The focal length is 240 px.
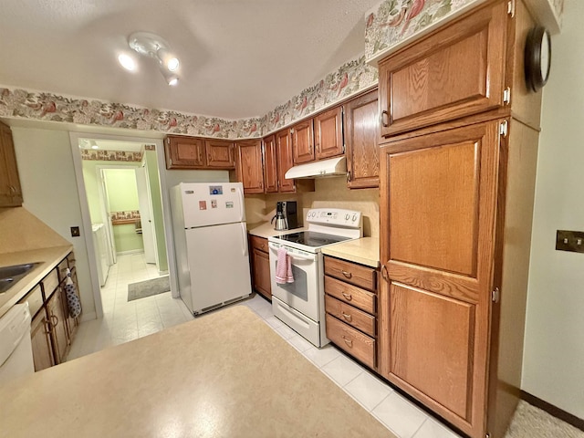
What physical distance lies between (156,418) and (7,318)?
1.13m

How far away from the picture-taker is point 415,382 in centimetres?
146

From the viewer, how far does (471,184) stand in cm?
114

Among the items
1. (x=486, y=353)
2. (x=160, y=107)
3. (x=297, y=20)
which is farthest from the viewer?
(x=160, y=107)

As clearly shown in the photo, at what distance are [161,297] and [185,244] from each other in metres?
1.21

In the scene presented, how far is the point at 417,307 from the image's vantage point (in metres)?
1.39

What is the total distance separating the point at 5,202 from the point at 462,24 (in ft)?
11.2

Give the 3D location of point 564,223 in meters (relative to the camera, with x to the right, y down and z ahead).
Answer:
(1.48, 0.02, 1.33)

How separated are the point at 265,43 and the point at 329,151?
0.97 m

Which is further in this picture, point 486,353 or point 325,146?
point 325,146

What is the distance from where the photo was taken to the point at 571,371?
137 cm

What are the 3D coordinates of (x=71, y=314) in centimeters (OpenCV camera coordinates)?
(-199, 86, 221)

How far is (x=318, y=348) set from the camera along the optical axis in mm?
2113

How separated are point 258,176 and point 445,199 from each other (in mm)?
2366

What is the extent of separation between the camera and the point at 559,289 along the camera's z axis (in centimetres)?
137

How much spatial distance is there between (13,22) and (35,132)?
59.1 inches

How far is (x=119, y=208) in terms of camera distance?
588cm

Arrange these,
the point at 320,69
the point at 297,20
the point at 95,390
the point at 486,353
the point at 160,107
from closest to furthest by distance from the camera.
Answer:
the point at 95,390
the point at 486,353
the point at 297,20
the point at 320,69
the point at 160,107

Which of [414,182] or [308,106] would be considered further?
[308,106]

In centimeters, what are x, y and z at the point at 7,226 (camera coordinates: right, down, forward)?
(-271, 7, 233)

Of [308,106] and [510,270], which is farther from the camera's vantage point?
[308,106]

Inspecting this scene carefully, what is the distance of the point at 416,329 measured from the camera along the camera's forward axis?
141 cm

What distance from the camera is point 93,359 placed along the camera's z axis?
0.70 meters
